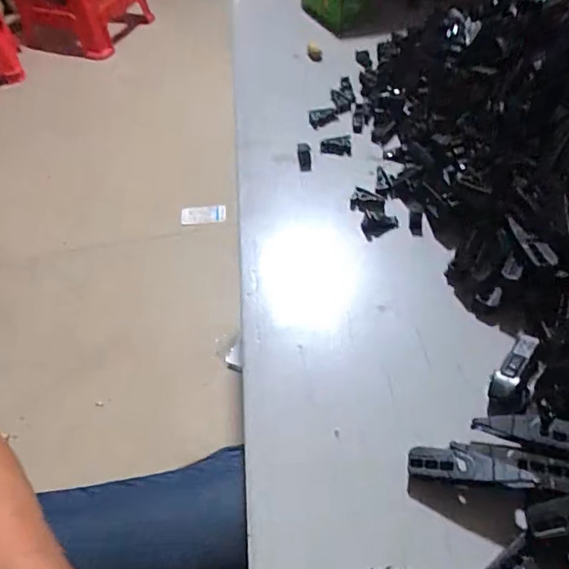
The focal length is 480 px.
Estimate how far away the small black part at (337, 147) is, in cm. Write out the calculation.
Endpoints: (319, 145), (351, 145)
Actual span ~ 3.0 cm
Apparent span = 351 - 319 = 32 px
Depth = focal length * actual span / apparent span = 480 * 3.0 / 32 = 45.0 cm
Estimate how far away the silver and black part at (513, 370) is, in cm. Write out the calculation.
Endpoints: (536, 337), (496, 399)
Actual span ~ 4.7 cm
Apparent span = sqrt((536 - 496)**2 + (399 - 337)**2) = 74 px
Depth = focal length * actual span / apparent span = 480 * 4.7 / 74 = 30.5 cm
